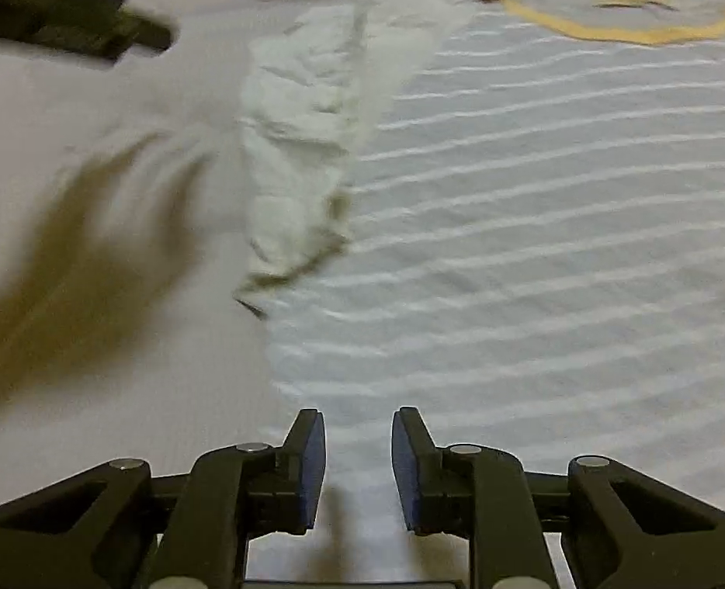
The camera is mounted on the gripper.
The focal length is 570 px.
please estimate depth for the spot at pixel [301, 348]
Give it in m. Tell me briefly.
0.238 metres from the camera.
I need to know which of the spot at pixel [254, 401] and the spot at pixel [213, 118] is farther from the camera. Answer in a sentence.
The spot at pixel [213, 118] is the farther one.
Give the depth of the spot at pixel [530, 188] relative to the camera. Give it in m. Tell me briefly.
Maybe 0.263 metres.
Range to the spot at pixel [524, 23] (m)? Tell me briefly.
Looks like 0.329 metres.
